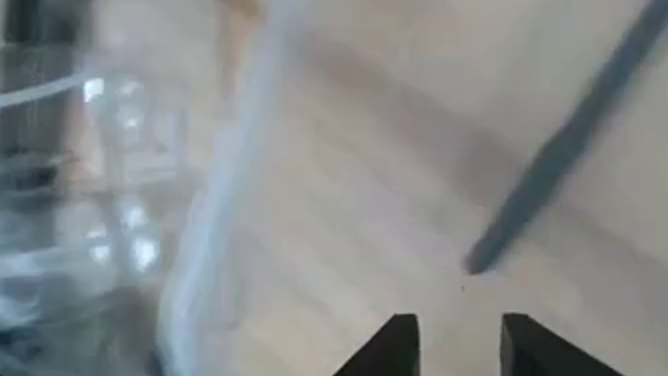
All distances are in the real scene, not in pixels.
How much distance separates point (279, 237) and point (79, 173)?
0.16 meters

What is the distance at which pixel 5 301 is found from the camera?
0.35 meters

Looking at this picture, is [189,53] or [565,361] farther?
[189,53]

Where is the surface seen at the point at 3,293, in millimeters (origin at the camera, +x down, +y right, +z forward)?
(55, -169, 348)

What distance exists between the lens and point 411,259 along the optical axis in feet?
1.08

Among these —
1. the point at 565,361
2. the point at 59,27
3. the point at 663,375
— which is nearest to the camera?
the point at 565,361

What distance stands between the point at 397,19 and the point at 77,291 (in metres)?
0.23

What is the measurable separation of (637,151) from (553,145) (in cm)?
3.5

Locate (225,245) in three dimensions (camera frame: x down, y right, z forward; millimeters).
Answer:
(37, -69, 427)

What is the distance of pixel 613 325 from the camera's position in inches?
10.25

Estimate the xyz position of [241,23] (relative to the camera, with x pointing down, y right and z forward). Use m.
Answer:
(-0.093, -0.052, 0.384)

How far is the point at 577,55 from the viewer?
255 millimetres

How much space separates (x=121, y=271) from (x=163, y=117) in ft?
0.33

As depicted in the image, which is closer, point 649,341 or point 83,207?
point 649,341

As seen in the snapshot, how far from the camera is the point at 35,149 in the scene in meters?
0.44

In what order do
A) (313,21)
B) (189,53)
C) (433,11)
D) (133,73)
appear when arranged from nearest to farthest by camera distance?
(433,11)
(313,21)
(189,53)
(133,73)

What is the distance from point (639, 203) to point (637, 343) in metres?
0.06

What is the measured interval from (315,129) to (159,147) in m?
0.13

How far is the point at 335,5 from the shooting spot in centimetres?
33.6

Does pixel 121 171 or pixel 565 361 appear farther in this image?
pixel 121 171

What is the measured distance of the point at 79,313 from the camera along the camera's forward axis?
15.35 inches

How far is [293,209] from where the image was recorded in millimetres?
381

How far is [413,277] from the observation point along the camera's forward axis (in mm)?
329
